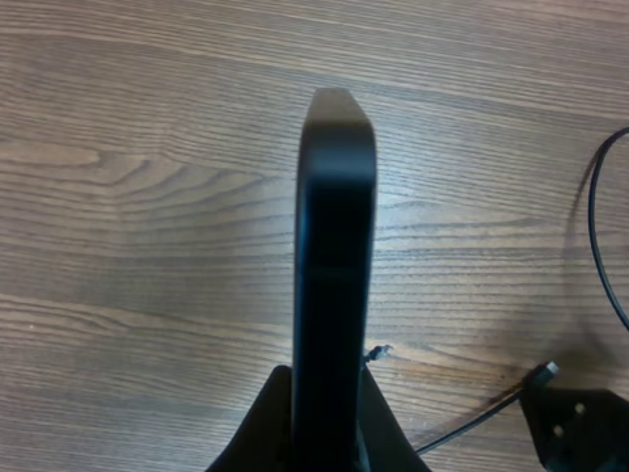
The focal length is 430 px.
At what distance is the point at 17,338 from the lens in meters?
0.329

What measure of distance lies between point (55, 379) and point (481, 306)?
1.168 ft

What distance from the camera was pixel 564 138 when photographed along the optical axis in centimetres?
37.3

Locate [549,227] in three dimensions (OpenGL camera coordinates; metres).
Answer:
(0.203, 0.007, -0.372)

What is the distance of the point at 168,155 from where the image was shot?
339 millimetres

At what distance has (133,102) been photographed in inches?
13.22

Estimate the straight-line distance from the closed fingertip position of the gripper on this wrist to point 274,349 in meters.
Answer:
0.263

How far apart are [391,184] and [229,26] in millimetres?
184

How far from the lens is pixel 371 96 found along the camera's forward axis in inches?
13.99

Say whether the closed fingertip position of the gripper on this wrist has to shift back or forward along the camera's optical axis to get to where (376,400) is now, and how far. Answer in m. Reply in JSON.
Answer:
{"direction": "back", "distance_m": 0.021}

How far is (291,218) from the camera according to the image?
35.0 centimetres

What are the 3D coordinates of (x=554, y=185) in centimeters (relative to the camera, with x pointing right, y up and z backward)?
(20.8, 4.4, -37.2)

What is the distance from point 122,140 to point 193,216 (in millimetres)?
83

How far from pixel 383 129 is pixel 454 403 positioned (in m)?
0.240

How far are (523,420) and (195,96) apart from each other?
15.38 inches

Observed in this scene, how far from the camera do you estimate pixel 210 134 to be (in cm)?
34.2

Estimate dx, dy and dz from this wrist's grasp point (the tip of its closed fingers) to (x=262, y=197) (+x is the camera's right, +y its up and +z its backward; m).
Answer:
(-0.039, 0.065, -0.252)

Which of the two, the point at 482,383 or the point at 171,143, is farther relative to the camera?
the point at 482,383

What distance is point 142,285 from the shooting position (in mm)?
338

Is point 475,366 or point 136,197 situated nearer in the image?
point 136,197

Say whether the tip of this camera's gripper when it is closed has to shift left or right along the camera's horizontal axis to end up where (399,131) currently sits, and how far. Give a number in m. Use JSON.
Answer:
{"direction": "right", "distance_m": 0.074}

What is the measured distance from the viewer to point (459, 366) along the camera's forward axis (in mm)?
366

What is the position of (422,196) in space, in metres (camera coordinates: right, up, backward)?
(0.090, 0.034, -0.361)

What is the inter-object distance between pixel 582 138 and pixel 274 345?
31.9 centimetres
